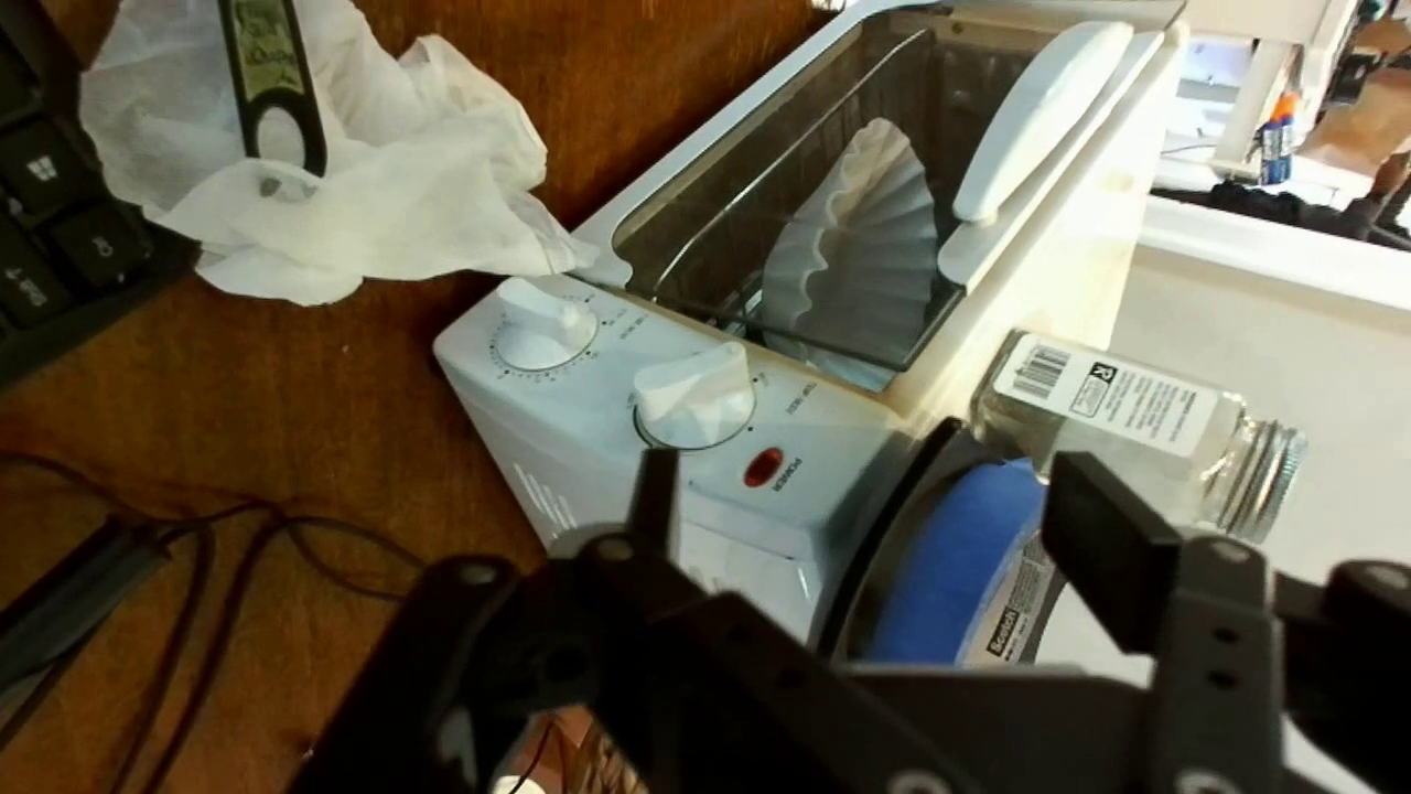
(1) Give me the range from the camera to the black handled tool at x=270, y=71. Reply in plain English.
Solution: Roughly 22.4 cm from the viewpoint.
